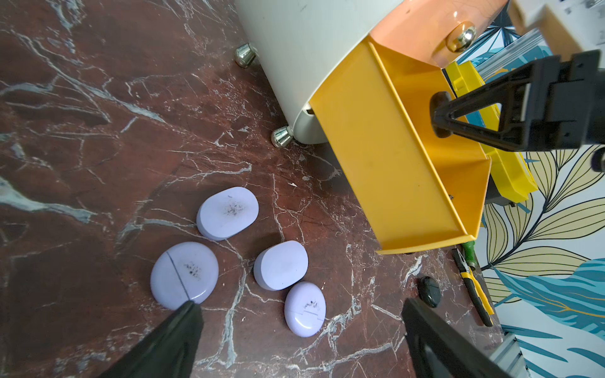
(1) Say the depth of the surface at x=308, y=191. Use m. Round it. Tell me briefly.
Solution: Its depth is about 0.31 meters.
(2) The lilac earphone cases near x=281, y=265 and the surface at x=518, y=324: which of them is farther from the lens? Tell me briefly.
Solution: Looks like the surface at x=518, y=324.
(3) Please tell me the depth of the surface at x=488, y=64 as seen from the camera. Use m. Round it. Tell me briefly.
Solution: Maybe 0.70 meters.
